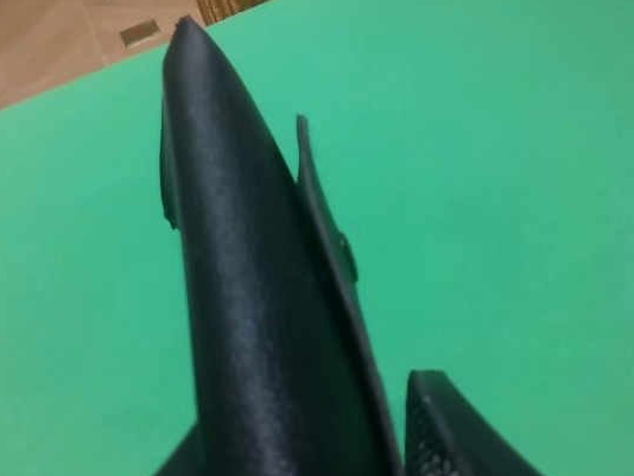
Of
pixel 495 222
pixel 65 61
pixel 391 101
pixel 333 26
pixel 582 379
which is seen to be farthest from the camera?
pixel 65 61

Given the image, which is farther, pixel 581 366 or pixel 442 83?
pixel 442 83

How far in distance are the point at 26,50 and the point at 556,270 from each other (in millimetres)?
2138

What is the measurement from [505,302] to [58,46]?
207.4cm

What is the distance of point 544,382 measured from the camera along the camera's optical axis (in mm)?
336

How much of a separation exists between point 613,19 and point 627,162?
14.8 cm

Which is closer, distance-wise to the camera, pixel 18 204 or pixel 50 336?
pixel 50 336

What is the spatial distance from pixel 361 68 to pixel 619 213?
221 mm

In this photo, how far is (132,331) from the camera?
0.410 m

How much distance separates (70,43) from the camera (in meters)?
2.146

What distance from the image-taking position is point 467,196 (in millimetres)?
426

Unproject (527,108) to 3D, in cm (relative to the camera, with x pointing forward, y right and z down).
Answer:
(46.8, 13.6, -8.4)

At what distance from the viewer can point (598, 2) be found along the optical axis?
0.531m

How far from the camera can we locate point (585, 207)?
1.322 feet

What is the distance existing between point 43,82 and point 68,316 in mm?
1791

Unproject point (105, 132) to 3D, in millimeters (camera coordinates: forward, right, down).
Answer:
(545, -162, -81)

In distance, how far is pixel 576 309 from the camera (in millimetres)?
359

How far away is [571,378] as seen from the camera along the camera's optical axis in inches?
13.18

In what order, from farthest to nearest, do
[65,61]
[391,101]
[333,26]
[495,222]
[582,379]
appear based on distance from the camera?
[65,61]
[333,26]
[391,101]
[495,222]
[582,379]

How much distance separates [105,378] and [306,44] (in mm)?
310

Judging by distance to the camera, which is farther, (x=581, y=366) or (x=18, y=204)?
(x=18, y=204)

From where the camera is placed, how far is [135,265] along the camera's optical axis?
444mm

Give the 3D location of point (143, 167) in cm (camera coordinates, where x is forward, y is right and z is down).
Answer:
(50.6, -12.4, -5.0)
